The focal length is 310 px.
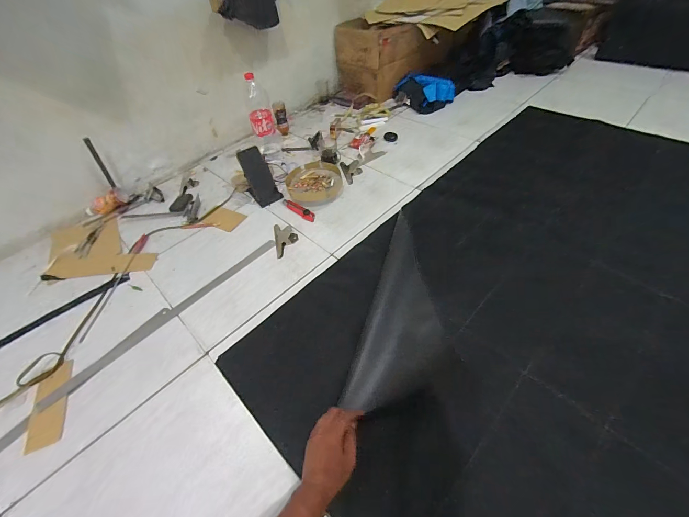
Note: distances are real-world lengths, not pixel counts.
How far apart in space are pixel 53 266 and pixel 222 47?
0.991 metres

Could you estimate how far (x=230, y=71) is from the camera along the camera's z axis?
1270 millimetres

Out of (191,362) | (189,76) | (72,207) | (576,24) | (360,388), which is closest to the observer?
(360,388)

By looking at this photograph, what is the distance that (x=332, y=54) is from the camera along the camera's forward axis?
157.4 cm

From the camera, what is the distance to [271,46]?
1.397 meters

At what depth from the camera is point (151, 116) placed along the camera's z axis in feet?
3.631

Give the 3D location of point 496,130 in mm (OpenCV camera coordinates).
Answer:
(592, -499, 1192)

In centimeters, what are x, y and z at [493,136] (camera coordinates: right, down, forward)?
(56.5, -46.2, 116.0)

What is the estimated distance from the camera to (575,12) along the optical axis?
148.7cm

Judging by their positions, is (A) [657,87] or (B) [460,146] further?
(A) [657,87]

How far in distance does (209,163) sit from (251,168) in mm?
378

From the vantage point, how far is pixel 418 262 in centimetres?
78.5

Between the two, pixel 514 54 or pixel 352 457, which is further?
pixel 514 54

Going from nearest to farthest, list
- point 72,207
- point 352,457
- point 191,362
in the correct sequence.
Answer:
point 352,457 → point 191,362 → point 72,207

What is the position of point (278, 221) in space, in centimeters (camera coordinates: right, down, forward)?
(-20.4, -11.5, 95.0)

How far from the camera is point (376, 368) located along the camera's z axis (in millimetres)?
624

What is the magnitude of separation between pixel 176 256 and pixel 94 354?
30.5 cm

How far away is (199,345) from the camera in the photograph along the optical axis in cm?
69.9

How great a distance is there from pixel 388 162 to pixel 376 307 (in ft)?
2.135

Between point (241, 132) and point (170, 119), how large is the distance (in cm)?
29.8

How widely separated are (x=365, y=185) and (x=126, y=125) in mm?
849

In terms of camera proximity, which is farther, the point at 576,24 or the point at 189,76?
the point at 576,24

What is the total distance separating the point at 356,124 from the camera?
136.9 centimetres
